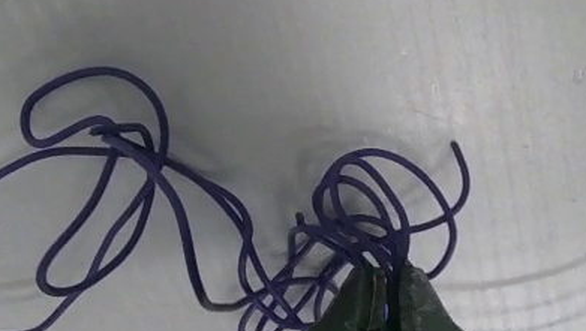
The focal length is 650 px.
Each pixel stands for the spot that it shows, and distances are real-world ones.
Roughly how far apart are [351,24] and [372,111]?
2.2cm

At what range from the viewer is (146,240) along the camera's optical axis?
17.5 cm

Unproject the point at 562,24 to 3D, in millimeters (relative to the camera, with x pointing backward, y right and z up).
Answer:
(-151, 65, 34)

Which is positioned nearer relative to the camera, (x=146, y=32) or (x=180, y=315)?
(x=146, y=32)

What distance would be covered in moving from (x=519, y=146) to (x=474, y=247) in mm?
32

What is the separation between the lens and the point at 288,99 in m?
0.159

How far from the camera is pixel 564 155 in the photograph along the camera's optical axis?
0.165m

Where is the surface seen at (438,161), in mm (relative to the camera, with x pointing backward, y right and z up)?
(-166, 38, 1)

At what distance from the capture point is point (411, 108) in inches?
6.29

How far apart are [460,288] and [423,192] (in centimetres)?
3.4

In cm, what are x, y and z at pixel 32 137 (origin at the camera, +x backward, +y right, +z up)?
(-16.2, -6.0, 0.6)

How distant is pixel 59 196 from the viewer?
0.170 meters

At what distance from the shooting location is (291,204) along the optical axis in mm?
171

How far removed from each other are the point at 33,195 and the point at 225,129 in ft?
0.164

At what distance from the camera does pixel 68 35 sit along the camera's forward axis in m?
0.153

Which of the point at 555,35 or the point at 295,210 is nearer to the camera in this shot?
the point at 555,35

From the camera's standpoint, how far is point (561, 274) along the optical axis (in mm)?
181

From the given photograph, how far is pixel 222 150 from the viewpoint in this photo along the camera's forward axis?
0.165 metres

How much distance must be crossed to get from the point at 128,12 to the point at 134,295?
7.6 centimetres

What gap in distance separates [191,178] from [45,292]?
0.053m
